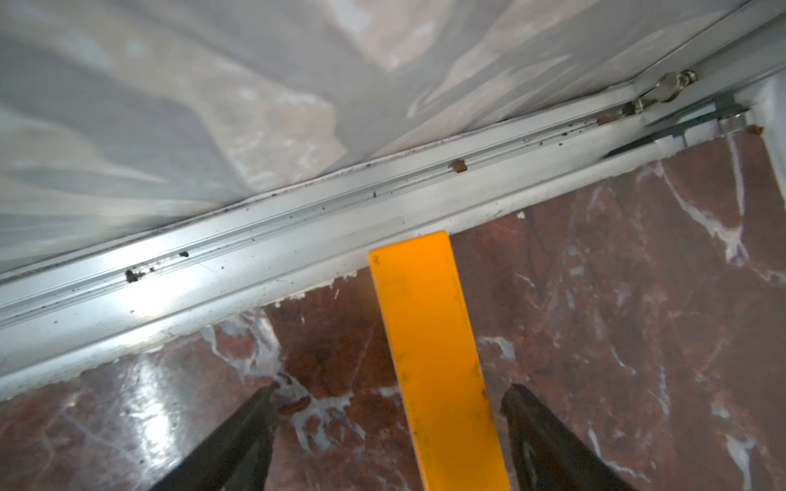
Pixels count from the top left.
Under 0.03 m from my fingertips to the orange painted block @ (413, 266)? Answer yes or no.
no
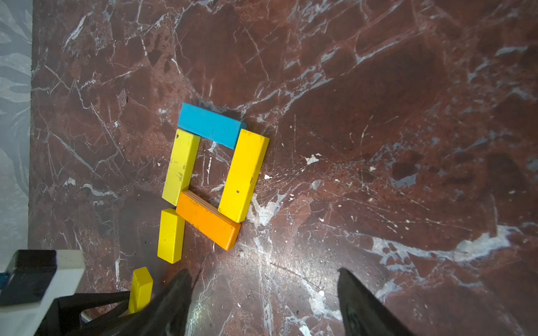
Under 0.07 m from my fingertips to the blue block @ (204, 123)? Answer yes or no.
no
